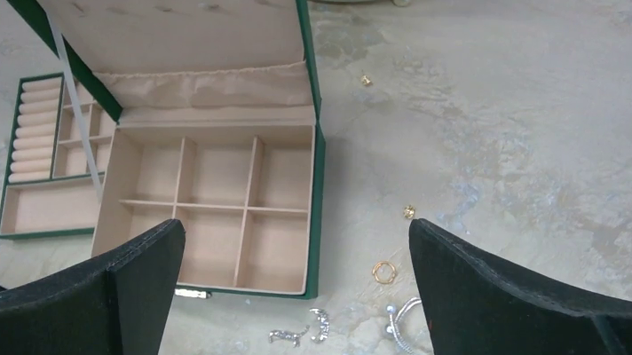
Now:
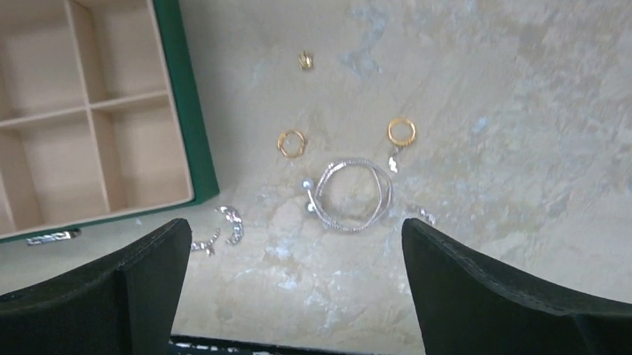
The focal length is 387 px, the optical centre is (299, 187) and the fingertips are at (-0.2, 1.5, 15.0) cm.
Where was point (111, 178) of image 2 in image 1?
[243, 262]
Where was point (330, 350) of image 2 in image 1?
out of view
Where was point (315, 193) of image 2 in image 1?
[396, 318]
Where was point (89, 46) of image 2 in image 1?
[257, 167]
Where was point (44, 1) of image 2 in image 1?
[242, 135]
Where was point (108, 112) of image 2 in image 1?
[255, 214]
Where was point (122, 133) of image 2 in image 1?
[258, 231]
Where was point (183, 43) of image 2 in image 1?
[322, 179]
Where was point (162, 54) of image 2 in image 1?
[312, 187]
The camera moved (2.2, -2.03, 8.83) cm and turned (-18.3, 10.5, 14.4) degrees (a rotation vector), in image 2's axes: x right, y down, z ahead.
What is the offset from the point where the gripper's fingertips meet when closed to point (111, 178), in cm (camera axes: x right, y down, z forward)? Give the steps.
In image 1: (243, 262)
Lens distortion: small
Corrected for the turn = (243, 262) rotated by (18.3, -10.5, -14.4) degrees = (175, 160)
Shift in x = 175 - 111 = 64 px
Pixels from centre = 175 - 299 = -124 px
Depth = (focal length × move right - pixels from centre × move ahead) / shift = (387 × 2.2 - (-124) × 8.83) / 64 = (851.4 - (-1094.92)) / 64 = 1946.32 / 64 = 30.4 cm
Right of the camera = (x - centre x) × depth / focal length = (111 - 299) × 30.4 / 387 = -14.8 cm
Down from the camera = (y - centre y) × depth / focal length = (178 - 187) × 30.4 / 387 = -0.7 cm
Offset = (right, down, depth) - fingertips = (-14.8, -0.7, 30.4) - (-0.2, 1.5, 15.0) = (-14.6, -2.2, 15.4) cm
If I closed now, would that point be between the fingertips? no
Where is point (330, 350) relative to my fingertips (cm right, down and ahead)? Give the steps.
In image 1: out of view, so can't triangulate
Depth ≈ 33.7 cm
Right of the camera = (x - centre x) × depth / focal length = (330 - 299) × 33.7 / 387 = 2.7 cm
Down from the camera = (y - centre y) × depth / focal length = (350 - 187) × 33.7 / 387 = 14.2 cm
Offset = (right, down, depth) - fingertips = (2.7, 14.2, 33.7) - (-0.2, 1.5, 15.0) = (2.9, 12.7, 18.7) cm
If I closed now, would that point be between the fingertips? no
